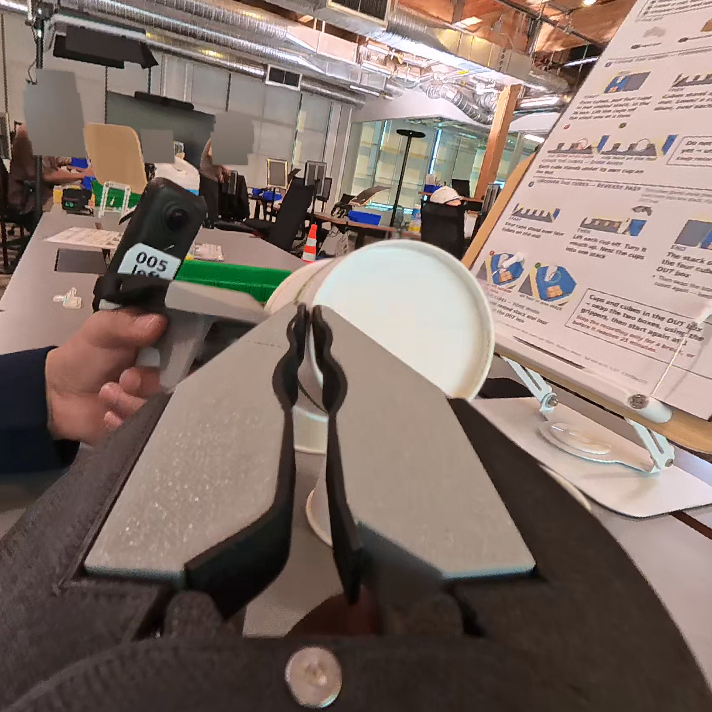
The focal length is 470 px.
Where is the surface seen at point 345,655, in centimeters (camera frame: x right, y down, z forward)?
(-0.2, 3.3, 5.2)

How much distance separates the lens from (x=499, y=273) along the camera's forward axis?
545 millimetres

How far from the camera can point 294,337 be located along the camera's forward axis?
11.7 cm

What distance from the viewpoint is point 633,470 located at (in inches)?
20.56

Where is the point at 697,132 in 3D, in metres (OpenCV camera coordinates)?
(0.295, -0.196, 0.443)

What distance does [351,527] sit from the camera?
0.07 m

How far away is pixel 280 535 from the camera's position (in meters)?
0.07

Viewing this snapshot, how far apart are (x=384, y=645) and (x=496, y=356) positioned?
0.84 m

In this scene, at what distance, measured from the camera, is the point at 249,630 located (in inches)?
9.77

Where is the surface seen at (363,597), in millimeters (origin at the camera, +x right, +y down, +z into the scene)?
(2, 138, 272)

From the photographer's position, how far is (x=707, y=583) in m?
0.38

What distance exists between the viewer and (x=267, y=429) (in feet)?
0.28

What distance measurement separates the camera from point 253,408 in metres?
0.09
